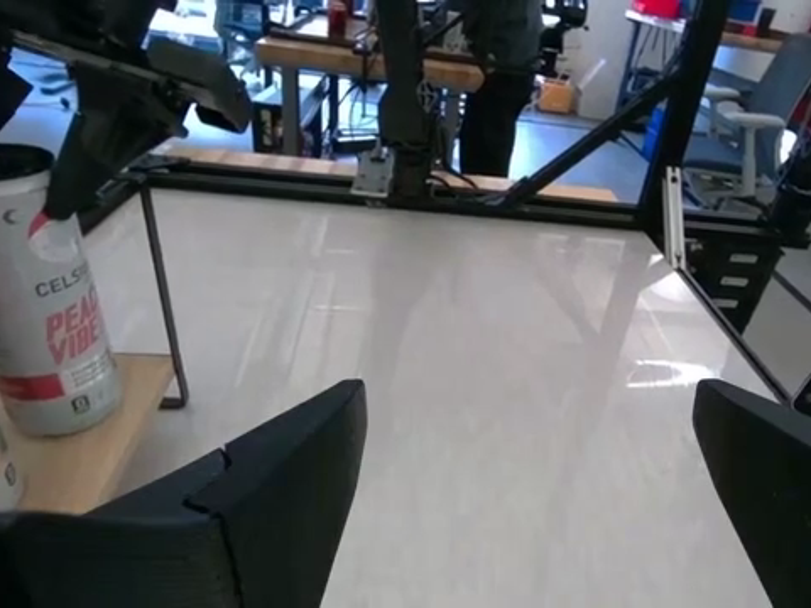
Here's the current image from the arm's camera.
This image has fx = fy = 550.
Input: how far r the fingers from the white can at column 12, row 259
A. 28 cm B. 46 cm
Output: A
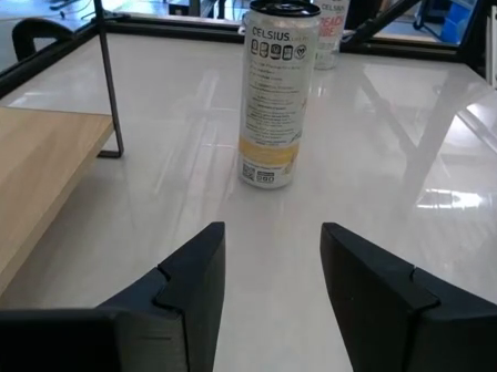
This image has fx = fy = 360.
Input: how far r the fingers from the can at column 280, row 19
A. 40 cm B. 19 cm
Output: B
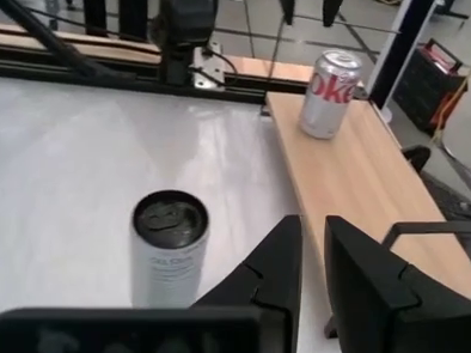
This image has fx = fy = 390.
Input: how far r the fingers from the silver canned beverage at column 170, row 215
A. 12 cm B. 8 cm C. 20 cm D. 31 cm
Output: C
